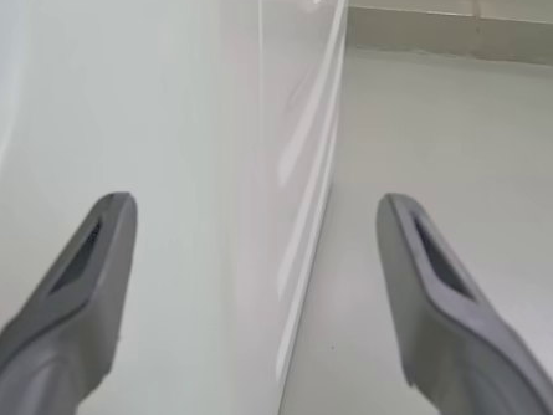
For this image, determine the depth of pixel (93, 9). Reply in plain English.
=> From where the picture was taken, pixel (93, 9) is about 17.5 cm away.
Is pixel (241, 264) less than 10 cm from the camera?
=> No
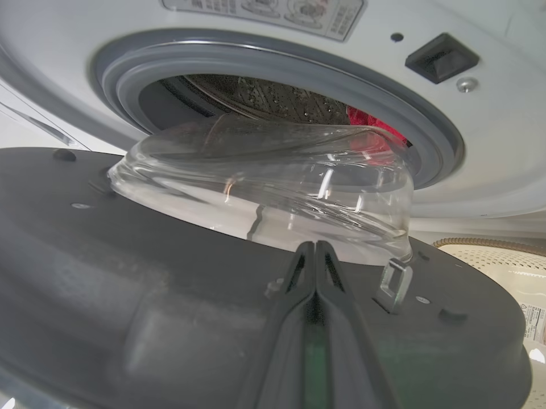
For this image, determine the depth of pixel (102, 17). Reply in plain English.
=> From where the picture was taken, pixel (102, 17) is about 14.8 cm away.
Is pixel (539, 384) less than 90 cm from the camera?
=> Yes
